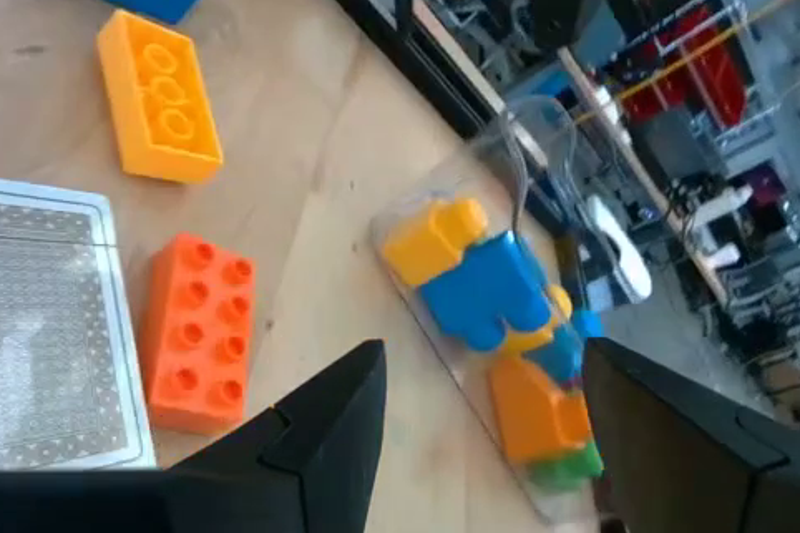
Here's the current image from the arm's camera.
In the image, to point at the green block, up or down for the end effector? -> down
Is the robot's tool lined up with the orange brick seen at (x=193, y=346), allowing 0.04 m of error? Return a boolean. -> false
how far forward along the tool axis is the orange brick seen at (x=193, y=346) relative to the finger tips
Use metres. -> about 0.057 m
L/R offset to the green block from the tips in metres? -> 0.068 m to the right
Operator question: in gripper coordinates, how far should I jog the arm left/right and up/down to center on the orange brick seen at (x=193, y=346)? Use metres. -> 0.088 m to the left and 0.029 m down
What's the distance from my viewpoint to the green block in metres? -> about 0.332 m
